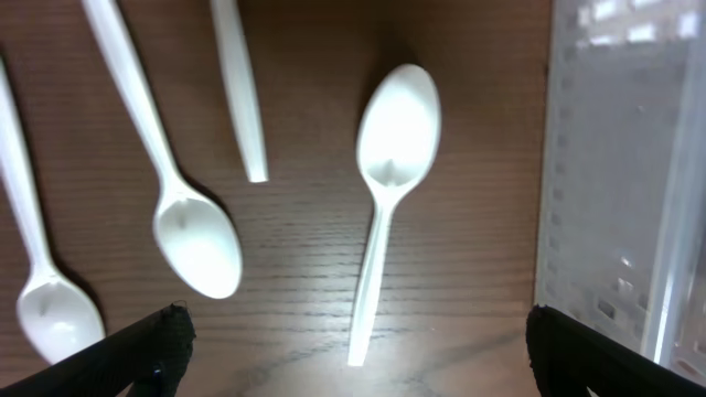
A vertical line sweeps across the photo from right to left. Which does it reach last, the white spoon at column 57, row 312 or the white handle at column 373, row 263? The white spoon.
Which way, leftward or rightward in the camera's view, must the white handle at column 373, row 263 be slid to knock into the white spoon at column 57, row 312? Leftward.
